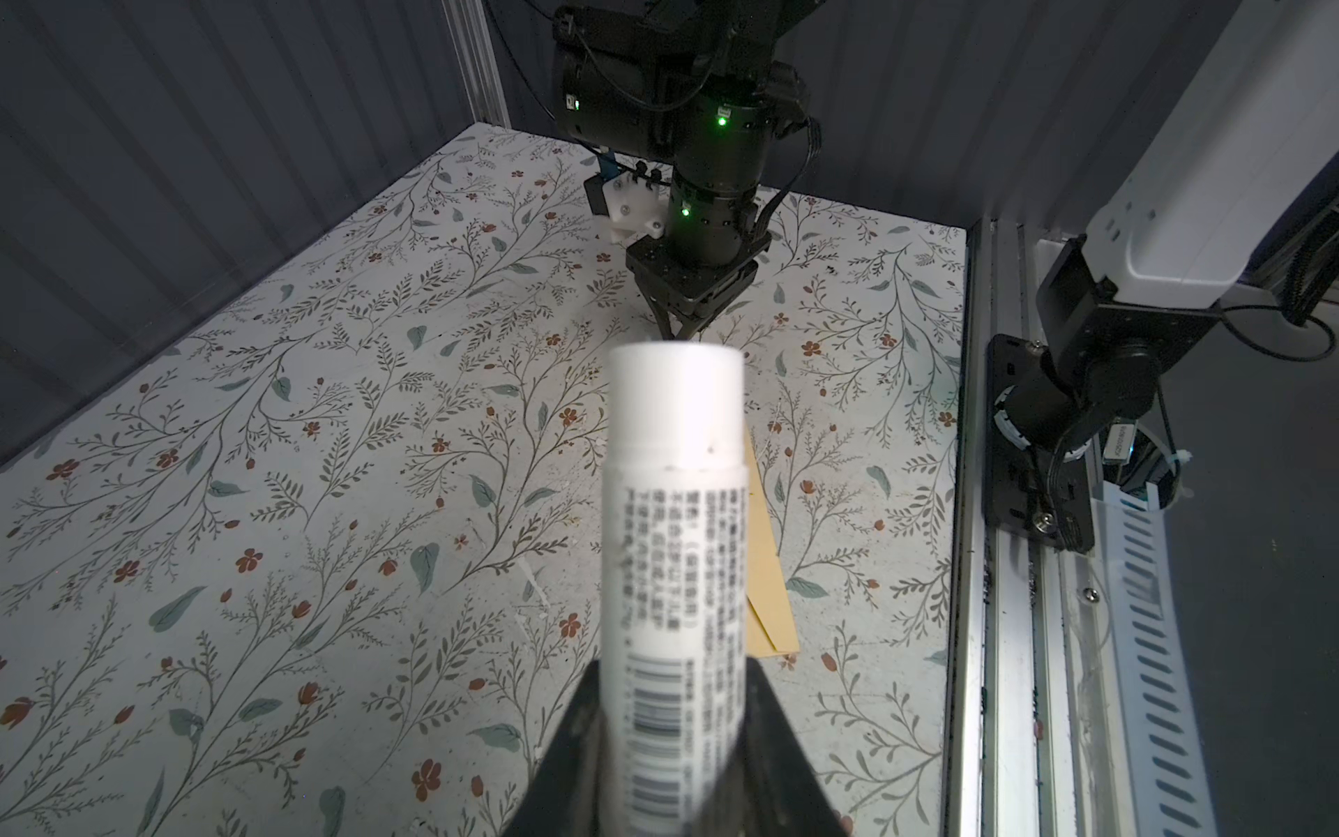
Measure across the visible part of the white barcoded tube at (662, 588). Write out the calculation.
True span ≈ 2.1 cm
Endpoints: (602, 588), (746, 590)
Apparent span = √((746 − 602)² + (590 − 588)²) = 144 px
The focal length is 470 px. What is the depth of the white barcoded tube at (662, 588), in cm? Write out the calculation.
Distance = focal length × true span ÷ apparent span = 470 × 2.1 ÷ 144 = 6.9 cm
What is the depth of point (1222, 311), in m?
0.265
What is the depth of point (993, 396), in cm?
41.0
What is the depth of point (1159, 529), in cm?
35.1
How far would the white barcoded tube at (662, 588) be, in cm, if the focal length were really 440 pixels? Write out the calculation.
Distance = focal length × true span ÷ apparent span = 440 × 2.1 ÷ 144 = 6.4 cm
